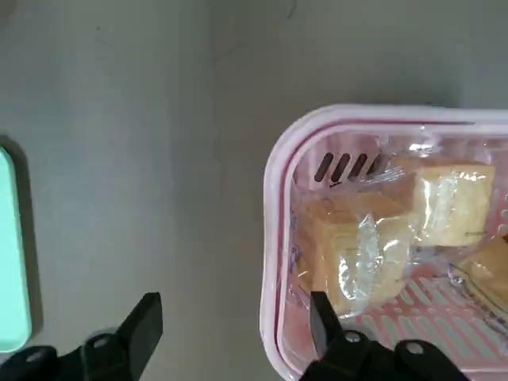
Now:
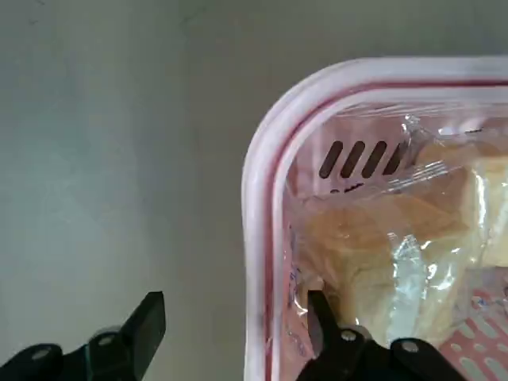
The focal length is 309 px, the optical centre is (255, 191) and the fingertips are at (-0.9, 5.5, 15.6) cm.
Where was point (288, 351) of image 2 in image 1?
[290, 301]
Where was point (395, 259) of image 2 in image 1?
[360, 230]
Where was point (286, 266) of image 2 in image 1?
[290, 242]
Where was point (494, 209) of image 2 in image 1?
[433, 203]
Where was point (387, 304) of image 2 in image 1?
[355, 262]
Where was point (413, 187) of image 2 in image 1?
[377, 185]
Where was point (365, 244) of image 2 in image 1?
[343, 222]
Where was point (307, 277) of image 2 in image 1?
[304, 249]
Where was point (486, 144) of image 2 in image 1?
[432, 157]
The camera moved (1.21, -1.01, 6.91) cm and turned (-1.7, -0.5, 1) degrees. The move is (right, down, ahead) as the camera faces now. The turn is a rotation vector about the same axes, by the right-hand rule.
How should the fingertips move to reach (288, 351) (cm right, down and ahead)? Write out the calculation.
In image 1: (290, 301)
Lens distortion: small
With the camera's turn undone = (290, 301) rotated by (1.7, 0.5, -1) degrees = (294, 290)
Shift in y = 290 - 351 = -61 px
Pixels from centre = 290 - 191 = 99 px
Depth = (focal length * move down - pixels from centre * move ahead) / shift = (309 * (-1.01) - 99 * 6.91) / (-61) = (-312.09 - 684.09) / (-61) = -996.18 / (-61) = 16.3 cm
Right of the camera = (x - centre x) * depth / focal length = (288 - 255) * 16.3 / 309 = 1.7 cm
Down from the camera = (y - centre y) * depth / focal length = (351 - 191) * 16.3 / 309 = 8.4 cm
Offset = (right, down, depth) - fingertips = (1.7, 8.4, 16.3) - (-0.9, 5.5, 15.6) = (2.6, 2.9, 0.7) cm
Between the fingers? no
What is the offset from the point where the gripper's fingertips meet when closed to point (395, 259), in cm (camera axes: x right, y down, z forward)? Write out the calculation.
In image 1: (360, 230)
Lens distortion: small
With the camera's turn undone = (360, 230) rotated by (1.7, 0.5, -1) degrees = (363, 219)
Shift in y = 219 - 259 = -40 px
Pixels from centre = 219 - 191 = 28 px
Depth = (focal length * move down - pixels from centre * move ahead) / shift = (309 * (-1.01) - 28 * 6.91) / (-40) = (-312.09 - 193.48) / (-40) = -505.57 / (-40) = 12.6 cm
Right of the camera = (x - centre x) * depth / focal length = (395 - 255) * 12.6 / 309 = 5.7 cm
Down from the camera = (y - centre y) * depth / focal length = (259 - 191) * 12.6 / 309 = 2.8 cm
Offset = (right, down, depth) - fingertips = (5.7, 2.8, 12.6) - (-0.9, 5.5, 15.6) = (6.6, -2.7, -3.0) cm
Between the fingers? no
